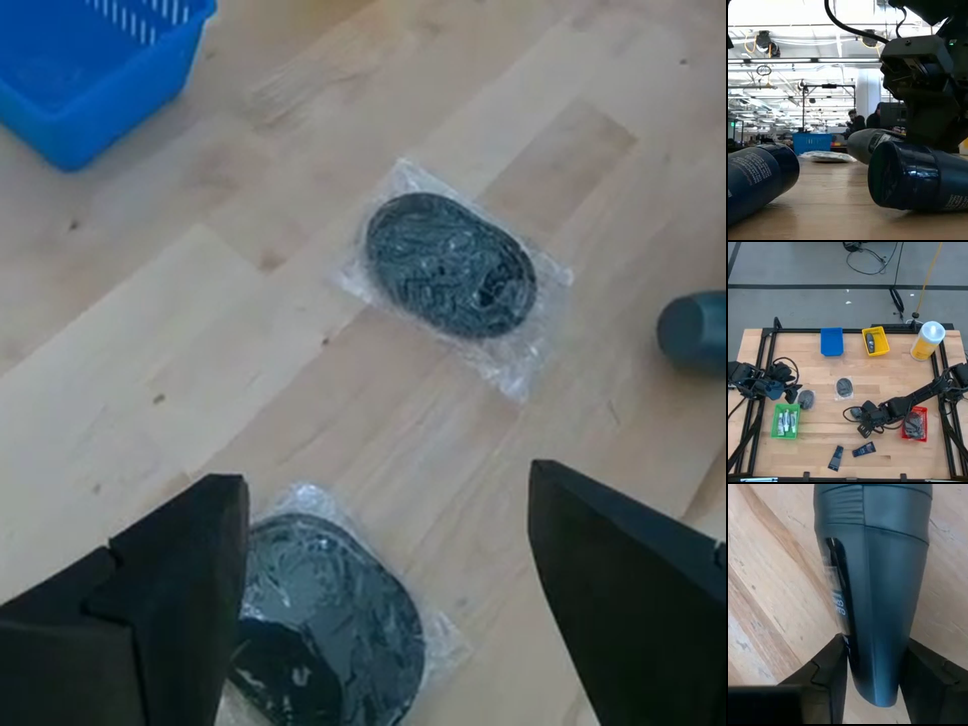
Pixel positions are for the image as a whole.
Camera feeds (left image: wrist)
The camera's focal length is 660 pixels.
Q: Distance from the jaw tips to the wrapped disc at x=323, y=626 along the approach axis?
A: Still 119 millimeters.
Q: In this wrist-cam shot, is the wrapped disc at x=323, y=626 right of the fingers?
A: no
